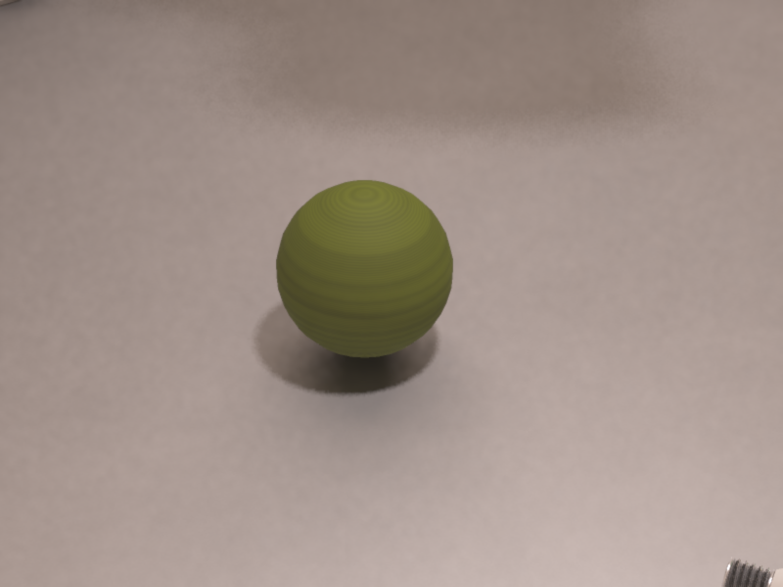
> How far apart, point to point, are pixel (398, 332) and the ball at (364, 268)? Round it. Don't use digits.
one inch
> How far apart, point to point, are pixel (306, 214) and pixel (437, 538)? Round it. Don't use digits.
four inches
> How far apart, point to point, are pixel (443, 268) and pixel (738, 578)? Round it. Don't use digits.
five inches
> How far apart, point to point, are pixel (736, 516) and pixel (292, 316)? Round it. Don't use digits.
six inches
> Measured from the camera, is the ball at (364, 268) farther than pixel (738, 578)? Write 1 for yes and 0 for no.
1
